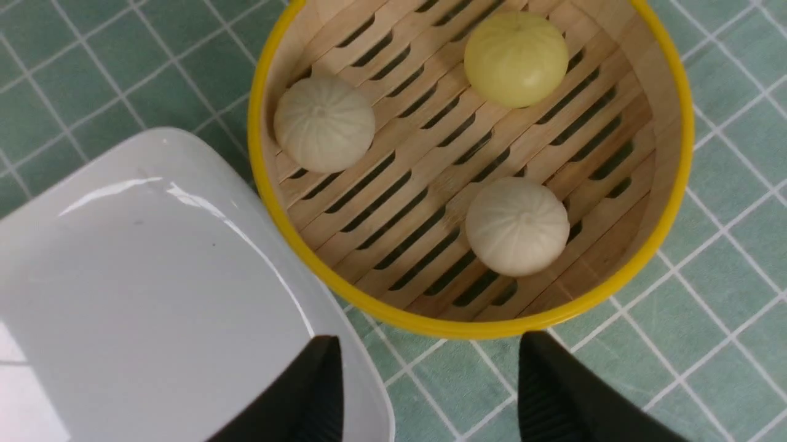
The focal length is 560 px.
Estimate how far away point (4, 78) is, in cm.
37.0
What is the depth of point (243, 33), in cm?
37.4
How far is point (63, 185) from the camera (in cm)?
32.5
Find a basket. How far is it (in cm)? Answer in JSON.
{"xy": [367, 220], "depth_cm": 30.9}
